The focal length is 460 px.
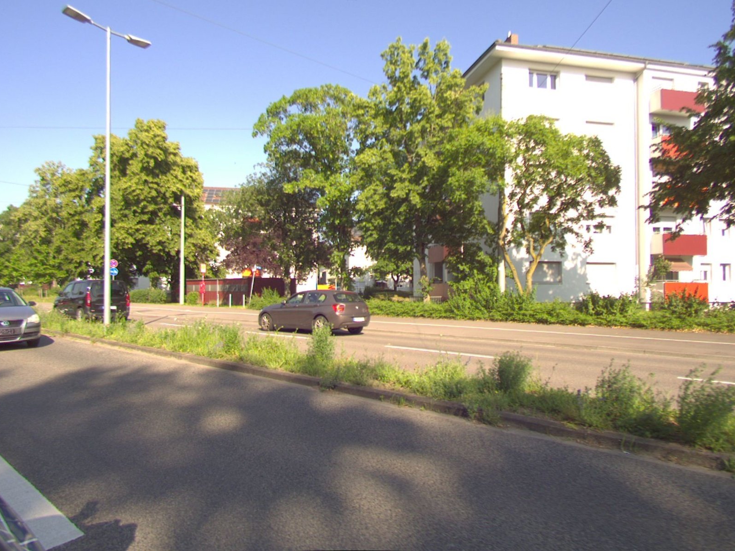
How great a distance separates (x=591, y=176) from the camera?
59.6 ft

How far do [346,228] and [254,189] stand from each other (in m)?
8.36

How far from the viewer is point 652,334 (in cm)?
1365

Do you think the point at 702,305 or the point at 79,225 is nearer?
the point at 702,305

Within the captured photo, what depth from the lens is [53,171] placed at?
2315 inches

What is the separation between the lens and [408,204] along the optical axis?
20.0 meters

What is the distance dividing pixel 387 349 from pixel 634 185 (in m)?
23.1

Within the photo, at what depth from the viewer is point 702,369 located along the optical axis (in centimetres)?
842

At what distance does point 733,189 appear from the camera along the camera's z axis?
49.0 feet

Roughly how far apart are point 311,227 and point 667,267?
2133 centimetres

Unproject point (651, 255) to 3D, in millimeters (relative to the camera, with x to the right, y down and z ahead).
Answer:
(16258, -1077, 26698)

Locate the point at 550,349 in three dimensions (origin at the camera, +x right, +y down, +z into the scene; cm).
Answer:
(449, 177, 1143)

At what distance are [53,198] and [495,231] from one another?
5891cm

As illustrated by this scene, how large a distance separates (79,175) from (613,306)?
55.9 m

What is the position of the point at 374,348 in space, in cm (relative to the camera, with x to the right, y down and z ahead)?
(16, 176, 1136)

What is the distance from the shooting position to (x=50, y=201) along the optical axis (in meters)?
57.7

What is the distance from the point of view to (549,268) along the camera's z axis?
26.1 m

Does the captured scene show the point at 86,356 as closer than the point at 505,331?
Yes

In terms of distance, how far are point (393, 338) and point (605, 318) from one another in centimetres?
751

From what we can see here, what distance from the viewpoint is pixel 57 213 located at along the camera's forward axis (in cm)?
5661

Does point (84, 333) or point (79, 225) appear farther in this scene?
point (79, 225)

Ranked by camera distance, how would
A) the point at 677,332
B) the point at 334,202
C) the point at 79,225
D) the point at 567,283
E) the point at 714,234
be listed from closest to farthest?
the point at 677,332 → the point at 334,202 → the point at 567,283 → the point at 714,234 → the point at 79,225

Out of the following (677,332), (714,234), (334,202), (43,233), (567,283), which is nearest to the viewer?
(677,332)
